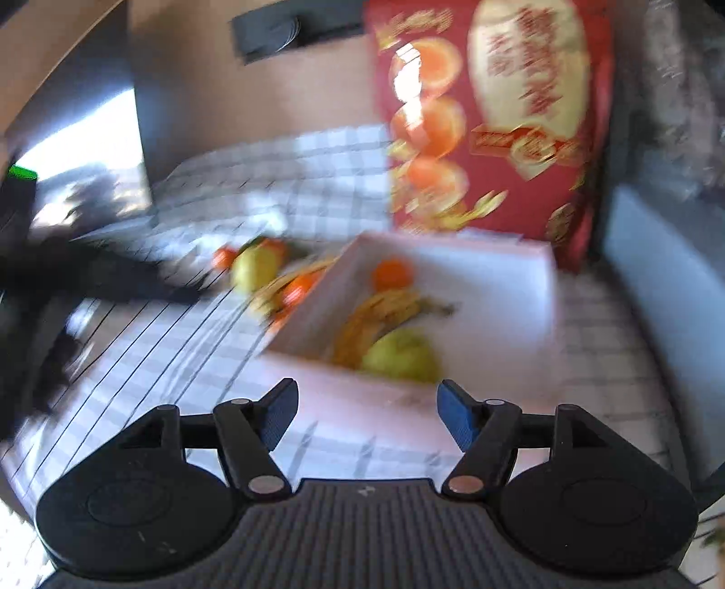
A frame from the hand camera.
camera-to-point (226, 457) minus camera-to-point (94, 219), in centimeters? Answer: -43 centimeters
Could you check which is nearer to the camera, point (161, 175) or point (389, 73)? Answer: Point (389, 73)
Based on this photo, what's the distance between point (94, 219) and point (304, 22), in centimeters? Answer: 52 centimeters
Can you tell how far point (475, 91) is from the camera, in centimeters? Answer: 28 centimeters
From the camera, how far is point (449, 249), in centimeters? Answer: 33 centimeters
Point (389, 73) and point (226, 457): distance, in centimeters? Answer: 39 centimeters
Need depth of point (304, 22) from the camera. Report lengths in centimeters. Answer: 34 centimeters
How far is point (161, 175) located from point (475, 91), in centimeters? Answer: 58 centimeters
